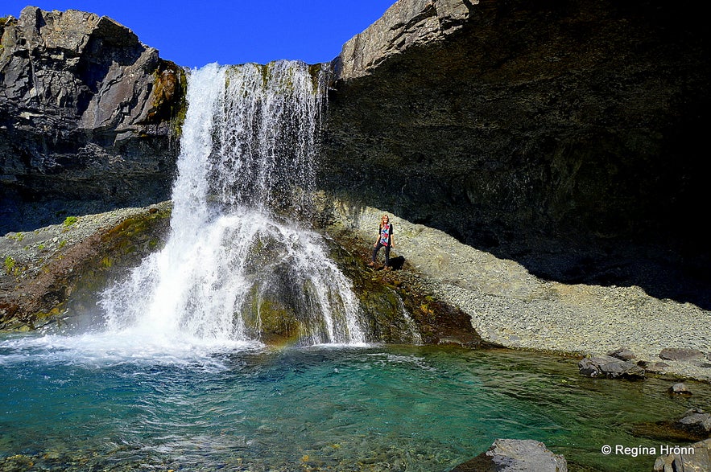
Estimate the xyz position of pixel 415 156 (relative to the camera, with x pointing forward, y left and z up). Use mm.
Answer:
(19672, -2622, 3507)

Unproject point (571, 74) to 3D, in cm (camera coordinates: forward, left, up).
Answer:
(1405, -678, 509)

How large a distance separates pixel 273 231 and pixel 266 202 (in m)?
3.18

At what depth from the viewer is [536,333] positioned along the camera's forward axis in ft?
43.0

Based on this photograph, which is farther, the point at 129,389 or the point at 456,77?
the point at 456,77

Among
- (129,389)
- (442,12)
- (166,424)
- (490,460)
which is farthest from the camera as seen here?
(442,12)

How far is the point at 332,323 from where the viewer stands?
42.9ft

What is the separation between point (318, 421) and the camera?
6883 mm

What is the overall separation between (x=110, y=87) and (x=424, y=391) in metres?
17.7

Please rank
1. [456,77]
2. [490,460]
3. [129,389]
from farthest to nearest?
[456,77]
[129,389]
[490,460]

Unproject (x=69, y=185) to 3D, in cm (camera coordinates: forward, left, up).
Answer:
(2039, 1304, 231)

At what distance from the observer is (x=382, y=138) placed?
734 inches

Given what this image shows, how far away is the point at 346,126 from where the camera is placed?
18.0 metres

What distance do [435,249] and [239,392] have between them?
483 inches

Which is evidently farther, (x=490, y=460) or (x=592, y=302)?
(x=592, y=302)

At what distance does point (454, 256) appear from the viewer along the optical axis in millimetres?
18578

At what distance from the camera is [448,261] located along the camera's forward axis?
59.8 ft

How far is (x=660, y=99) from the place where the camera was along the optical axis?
1542cm

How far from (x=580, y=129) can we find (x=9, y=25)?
2270 centimetres

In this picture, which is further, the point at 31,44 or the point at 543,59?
the point at 31,44

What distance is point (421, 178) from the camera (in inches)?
820

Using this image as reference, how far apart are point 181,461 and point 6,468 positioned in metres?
1.87

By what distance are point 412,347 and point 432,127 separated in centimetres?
922
